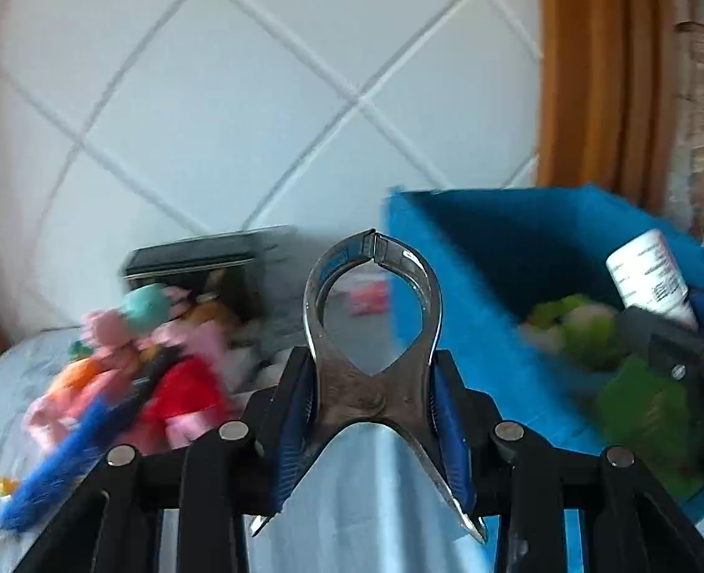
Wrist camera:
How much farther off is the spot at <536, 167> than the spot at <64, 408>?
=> 325 mm farther.
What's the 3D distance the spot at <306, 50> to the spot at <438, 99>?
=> Around 300 mm.
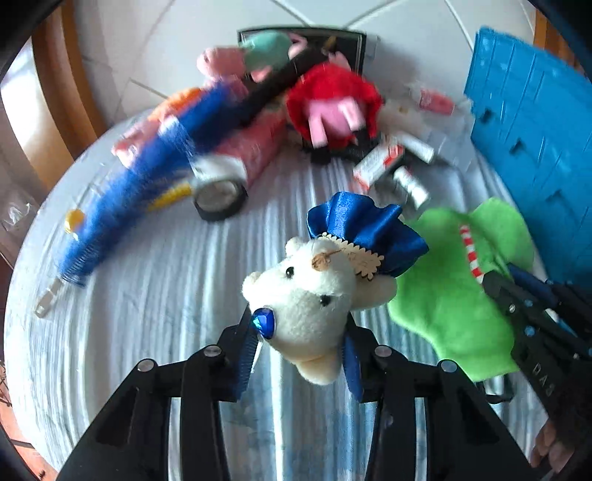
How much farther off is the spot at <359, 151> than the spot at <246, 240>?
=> 42 mm farther.
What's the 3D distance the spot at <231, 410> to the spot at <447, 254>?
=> Around 238 mm.
